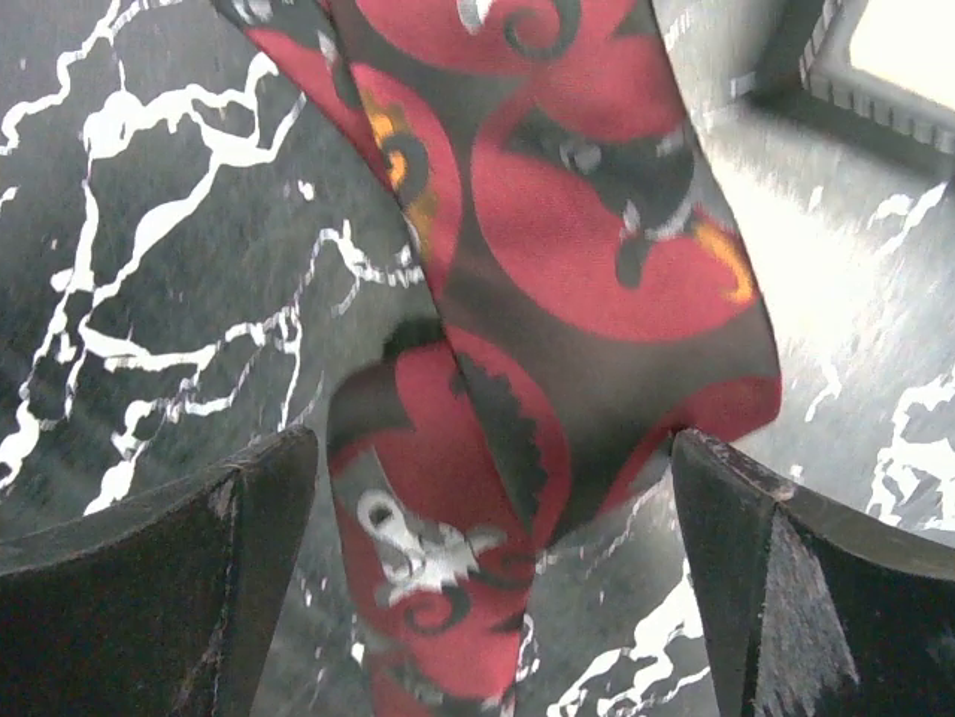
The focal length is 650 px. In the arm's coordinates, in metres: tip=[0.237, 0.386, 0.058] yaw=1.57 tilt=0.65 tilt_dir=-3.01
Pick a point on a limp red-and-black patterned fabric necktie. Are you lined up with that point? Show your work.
Limp red-and-black patterned fabric necktie: at (503, 100)
Where the gripper would land if it went straight down: (490, 441)
Error right in the picture ≈ 0.002 m
Error up in the picture ≈ 0.076 m
Picture right, in the arm's axes = (cos(yaw), sin(yaw)) = (cos(1.57), sin(1.57)) = (0.001, 1.000)
Picture up, in the arm's axes = (-sin(yaw), cos(yaw)) = (-1.000, 0.001)
Move = error right × picture right + error up × picture up = 0.002 × (0.001, 1.000) + 0.076 × (-1.000, 0.001) = (-0.076, 0.002) m
Target = tip + move = (0.237, 0.386) + (-0.076, 0.002) = (0.161, 0.388) m
Distance to move = √((-0.076)² + 0.002²) = 0.076 m
Lined up (within 0.02 m)? 0.076 ≥ 0.02, so no
